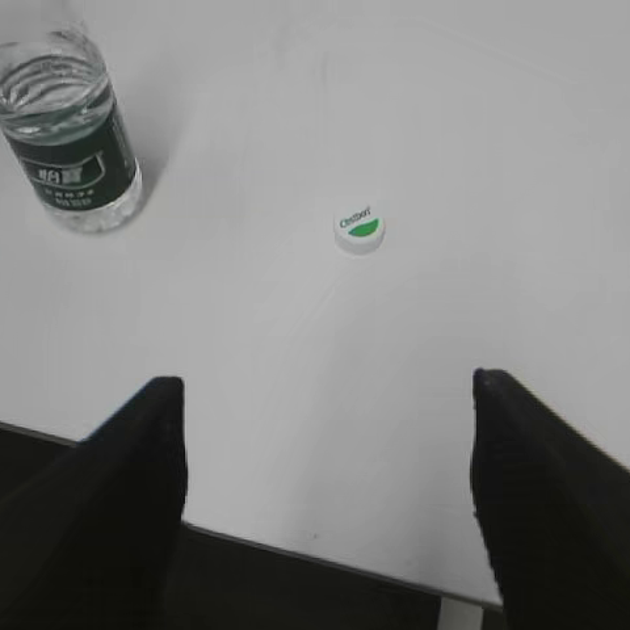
Operator: The bottle at [41, 72] stays put; if you carried the small white cap at [358, 226] there, would you move it right or left across the image?
Robot: left
Operator: Based on the photo, is the small white cap at [358, 226] narrow enough to grip with fingers that open to 50 mm? (yes/no)
Robot: yes
Operator: As the frame is displayed, does the bottle at [41, 72] sit down or up from the small white cap at [358, 226]?
Robot: up
